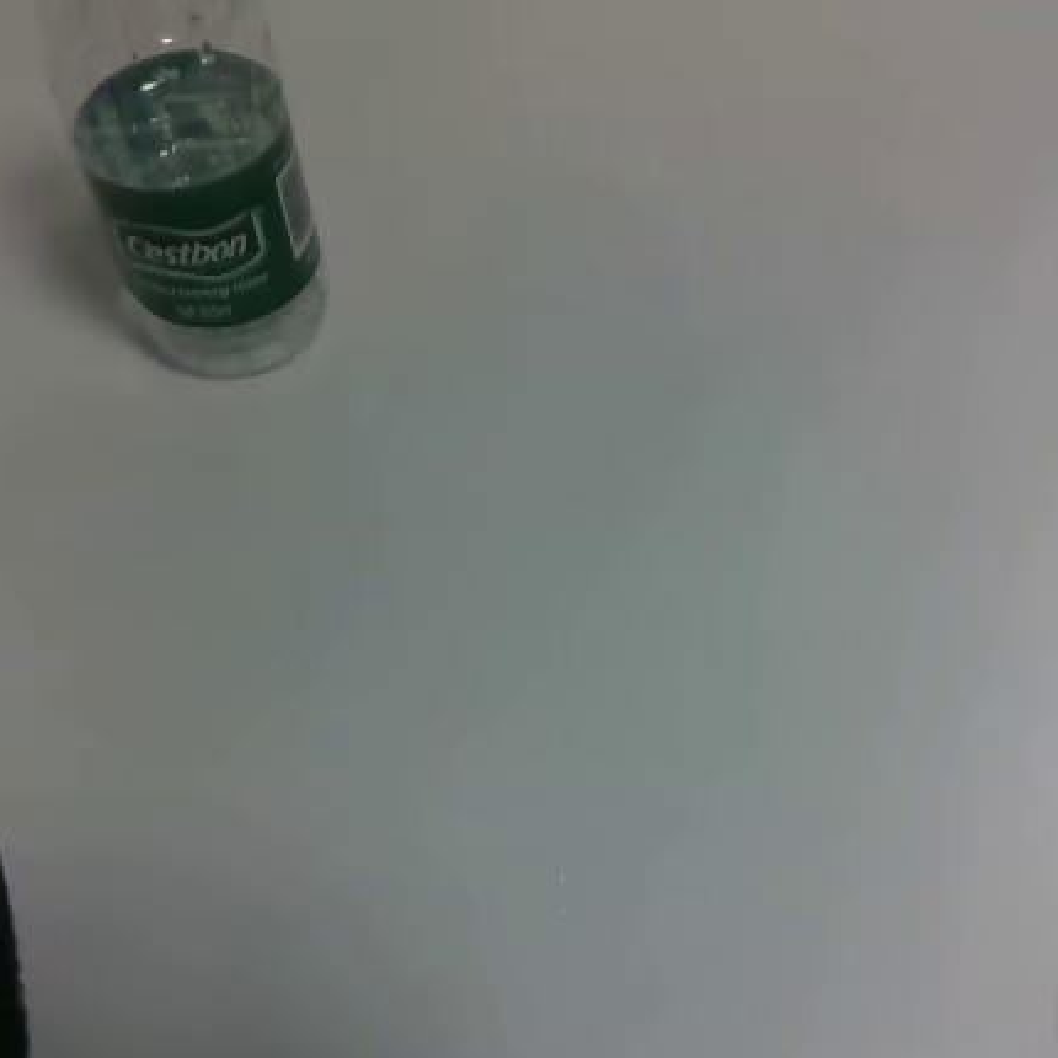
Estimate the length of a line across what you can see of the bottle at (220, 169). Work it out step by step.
Real span ≈ 5.3 cm
Opposite edges: (96, 199), (297, 151)
Apparent span = √((297 - 96)² + (199 - 151)²) = 207 px
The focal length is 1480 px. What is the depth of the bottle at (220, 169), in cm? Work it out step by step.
Distance = focal length · real span / apparent span = 1480 · 5.3 / 207 = 37.9 cm
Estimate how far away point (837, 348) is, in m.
0.45
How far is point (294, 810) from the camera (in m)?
0.36
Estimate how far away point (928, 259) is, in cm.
46.7
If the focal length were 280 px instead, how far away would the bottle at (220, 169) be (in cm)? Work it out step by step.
Distance = focal length · real span / apparent span = 280 · 5.3 / 207 = 7.2 cm
